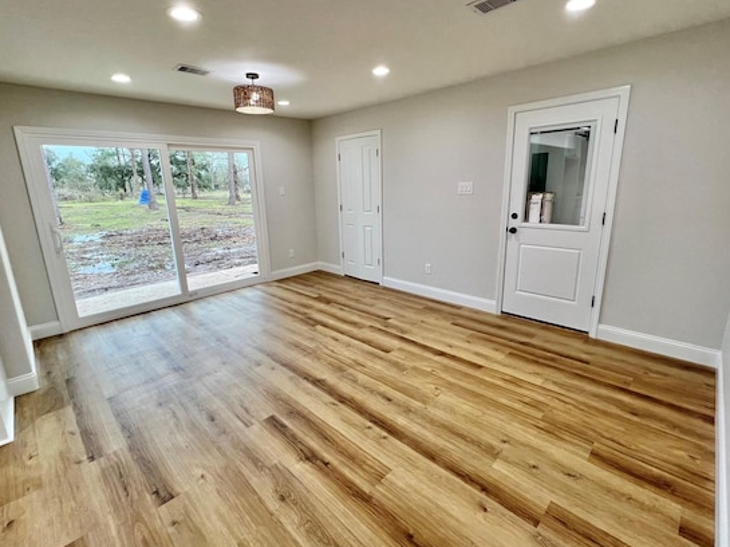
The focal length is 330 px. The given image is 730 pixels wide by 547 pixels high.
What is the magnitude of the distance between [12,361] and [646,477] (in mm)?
3993

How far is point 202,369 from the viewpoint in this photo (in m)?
2.72

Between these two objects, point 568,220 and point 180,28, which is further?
point 568,220

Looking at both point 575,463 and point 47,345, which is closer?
point 575,463

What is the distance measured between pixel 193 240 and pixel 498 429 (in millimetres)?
4096

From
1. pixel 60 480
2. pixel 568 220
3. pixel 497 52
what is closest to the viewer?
pixel 60 480

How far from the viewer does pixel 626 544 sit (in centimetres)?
142

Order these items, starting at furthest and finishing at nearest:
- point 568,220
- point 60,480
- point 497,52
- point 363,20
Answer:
point 568,220, point 497,52, point 363,20, point 60,480

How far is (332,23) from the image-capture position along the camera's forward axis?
6.73 ft

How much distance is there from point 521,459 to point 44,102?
4853 millimetres

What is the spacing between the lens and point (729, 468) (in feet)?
4.82

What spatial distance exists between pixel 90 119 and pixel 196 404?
3.19 meters

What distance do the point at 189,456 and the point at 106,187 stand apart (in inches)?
128

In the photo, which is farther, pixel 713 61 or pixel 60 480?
pixel 713 61

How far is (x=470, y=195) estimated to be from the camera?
3.66m

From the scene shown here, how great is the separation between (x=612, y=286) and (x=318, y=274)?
12.9 ft

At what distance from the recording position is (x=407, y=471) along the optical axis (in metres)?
1.76

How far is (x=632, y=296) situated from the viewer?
2859 mm

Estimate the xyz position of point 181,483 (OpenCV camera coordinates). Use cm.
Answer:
(-93, 105, 170)

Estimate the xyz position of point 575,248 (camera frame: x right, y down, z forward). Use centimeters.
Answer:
(190, -23, 309)

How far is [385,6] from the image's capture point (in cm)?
186

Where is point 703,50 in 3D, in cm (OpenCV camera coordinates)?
(229, -152, 226)

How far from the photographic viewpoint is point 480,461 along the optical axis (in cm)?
182
